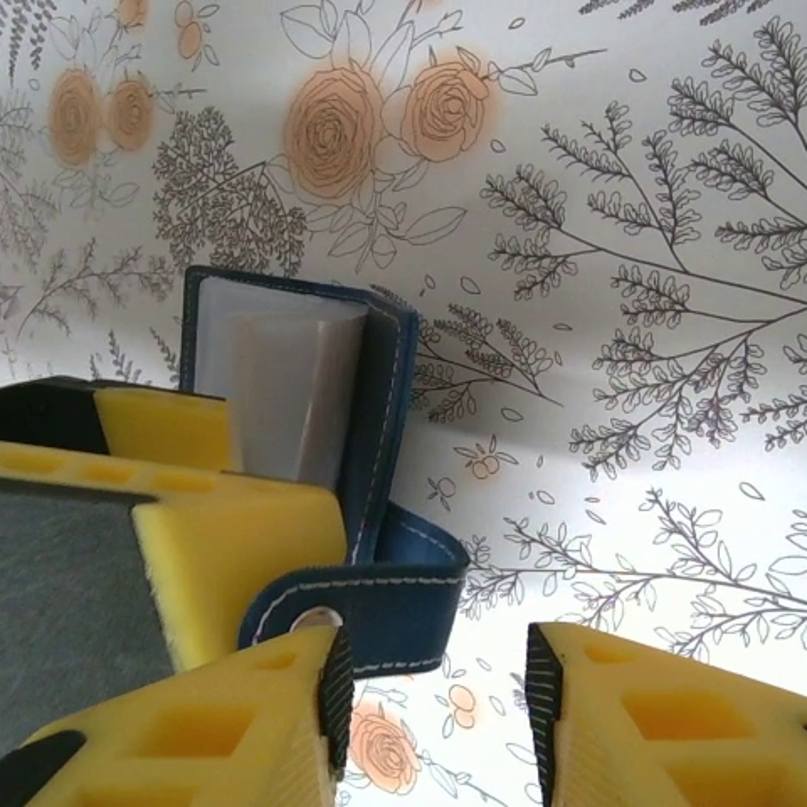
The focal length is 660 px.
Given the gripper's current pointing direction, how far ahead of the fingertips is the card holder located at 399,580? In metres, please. 0.020 metres
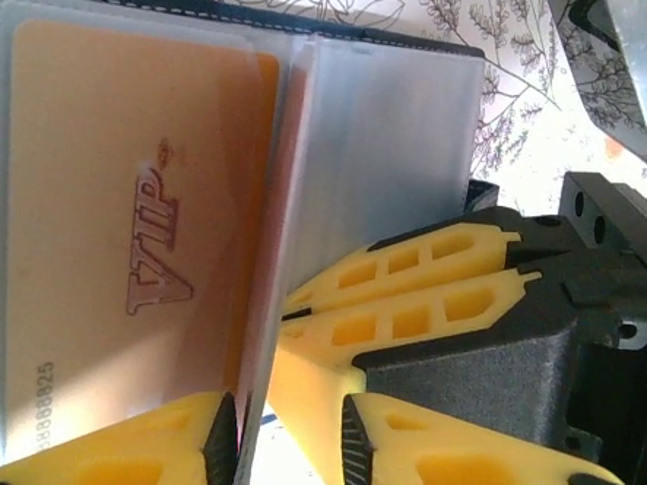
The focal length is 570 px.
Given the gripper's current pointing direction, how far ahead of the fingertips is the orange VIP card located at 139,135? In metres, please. 0.026 metres
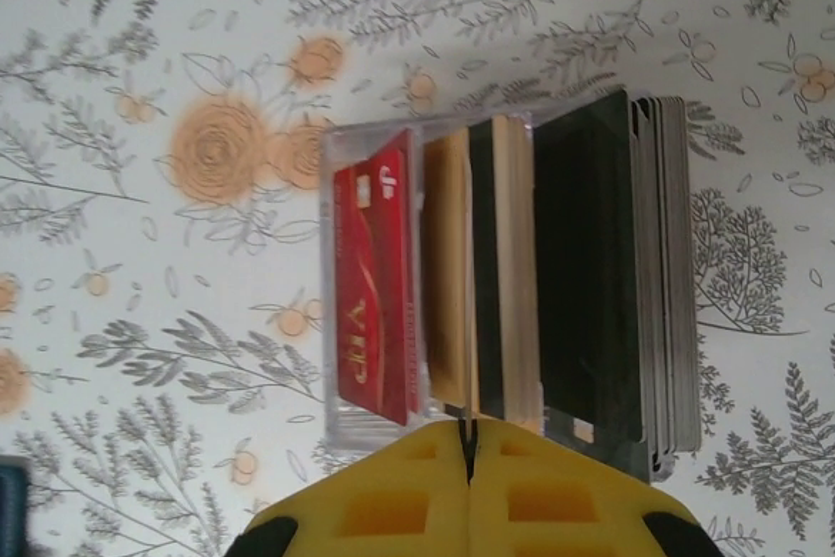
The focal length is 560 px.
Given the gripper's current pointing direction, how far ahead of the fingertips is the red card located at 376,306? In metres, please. 0.087 metres
